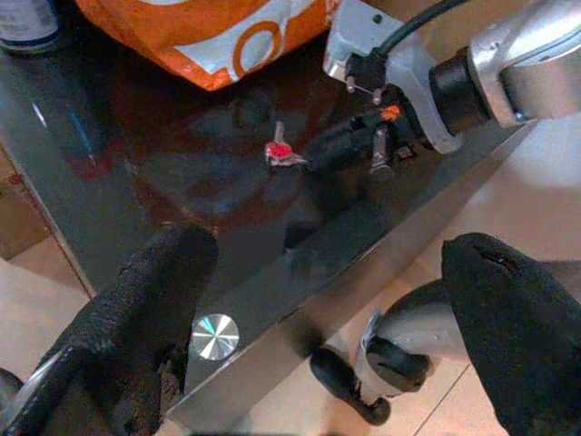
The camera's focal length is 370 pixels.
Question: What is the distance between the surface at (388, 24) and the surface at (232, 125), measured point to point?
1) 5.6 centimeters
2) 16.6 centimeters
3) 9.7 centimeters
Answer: 2) 16.6 centimeters

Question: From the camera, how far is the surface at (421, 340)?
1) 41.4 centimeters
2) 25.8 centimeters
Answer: 1) 41.4 centimeters

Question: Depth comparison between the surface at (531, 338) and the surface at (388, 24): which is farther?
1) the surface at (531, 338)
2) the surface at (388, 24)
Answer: 2) the surface at (388, 24)

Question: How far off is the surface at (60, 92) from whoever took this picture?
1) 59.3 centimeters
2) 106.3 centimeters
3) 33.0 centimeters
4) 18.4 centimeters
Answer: 3) 33.0 centimeters

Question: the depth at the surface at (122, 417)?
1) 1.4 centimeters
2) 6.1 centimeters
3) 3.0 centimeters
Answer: 2) 6.1 centimeters

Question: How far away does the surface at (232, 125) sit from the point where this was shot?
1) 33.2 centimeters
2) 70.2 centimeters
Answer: 1) 33.2 centimeters

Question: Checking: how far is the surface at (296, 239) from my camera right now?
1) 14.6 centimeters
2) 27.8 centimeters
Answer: 2) 27.8 centimeters

